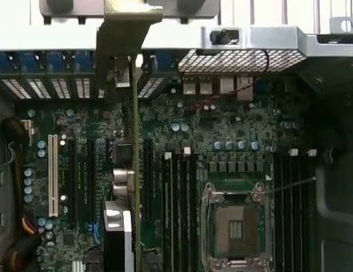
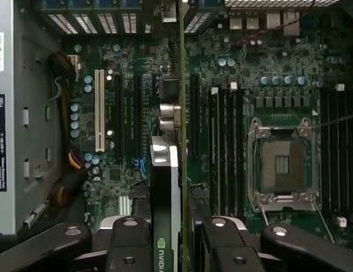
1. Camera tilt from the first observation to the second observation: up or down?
Down.
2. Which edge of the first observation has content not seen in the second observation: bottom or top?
Top.
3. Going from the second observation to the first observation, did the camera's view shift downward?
No.
